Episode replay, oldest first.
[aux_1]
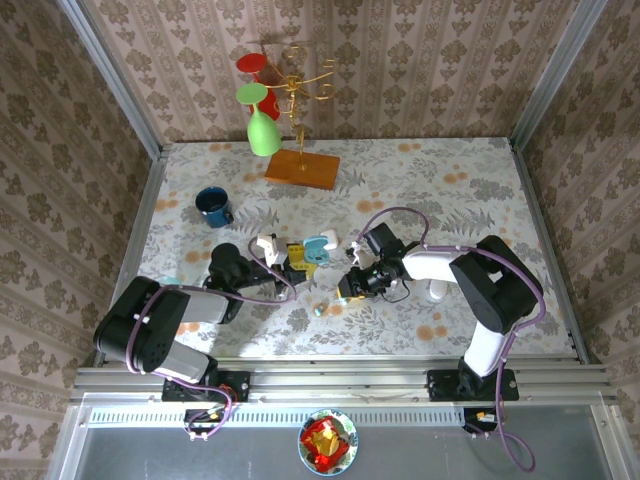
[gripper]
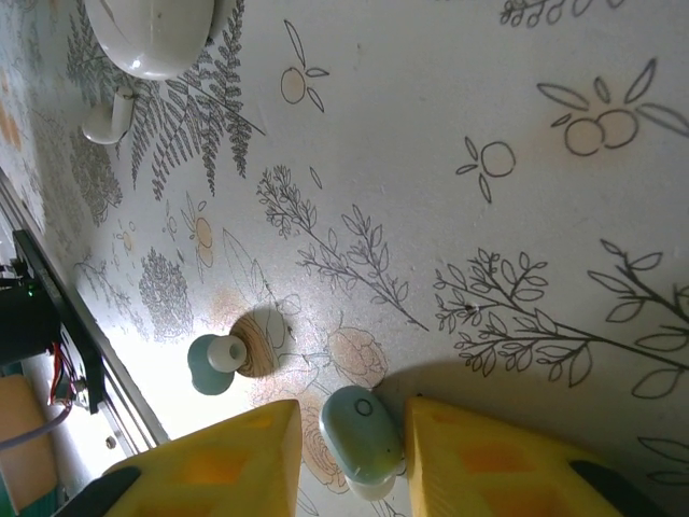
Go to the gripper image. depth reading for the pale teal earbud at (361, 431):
9 cm
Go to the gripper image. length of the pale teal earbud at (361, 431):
3 cm
